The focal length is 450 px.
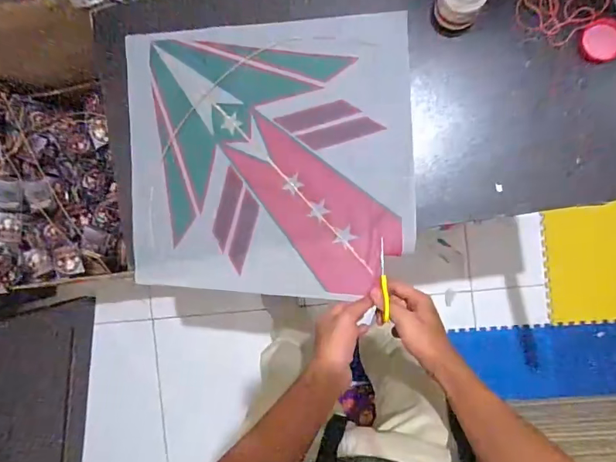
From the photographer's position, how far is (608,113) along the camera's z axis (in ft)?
1.99

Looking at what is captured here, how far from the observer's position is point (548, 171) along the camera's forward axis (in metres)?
0.62

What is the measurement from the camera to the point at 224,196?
2.161ft

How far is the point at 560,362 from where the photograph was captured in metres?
1.27

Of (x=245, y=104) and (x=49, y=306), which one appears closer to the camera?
(x=245, y=104)

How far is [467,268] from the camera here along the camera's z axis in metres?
1.33

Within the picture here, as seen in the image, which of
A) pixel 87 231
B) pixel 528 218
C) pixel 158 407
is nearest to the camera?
pixel 87 231

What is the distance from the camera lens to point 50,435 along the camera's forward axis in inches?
54.26

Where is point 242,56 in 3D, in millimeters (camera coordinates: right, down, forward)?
(-97, -256, 659)

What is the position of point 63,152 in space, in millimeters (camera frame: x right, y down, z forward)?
(-540, -174, 976)

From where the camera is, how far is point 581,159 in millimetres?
615

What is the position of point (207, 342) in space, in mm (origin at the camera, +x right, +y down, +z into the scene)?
(-344, 378, 1500)

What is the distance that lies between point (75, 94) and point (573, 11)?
0.91 meters

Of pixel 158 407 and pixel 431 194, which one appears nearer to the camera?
pixel 431 194

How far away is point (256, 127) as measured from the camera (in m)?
0.65

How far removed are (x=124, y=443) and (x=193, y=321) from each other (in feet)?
1.53

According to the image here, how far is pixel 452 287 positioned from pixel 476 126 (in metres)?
0.81

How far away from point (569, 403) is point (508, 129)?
912 mm

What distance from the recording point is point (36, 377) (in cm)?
134.9

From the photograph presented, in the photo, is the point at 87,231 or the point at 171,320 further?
the point at 171,320

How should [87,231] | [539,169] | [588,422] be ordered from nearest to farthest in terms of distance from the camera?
1. [539,169]
2. [87,231]
3. [588,422]

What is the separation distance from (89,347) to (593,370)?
60.41 inches

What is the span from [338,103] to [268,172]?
14.0cm
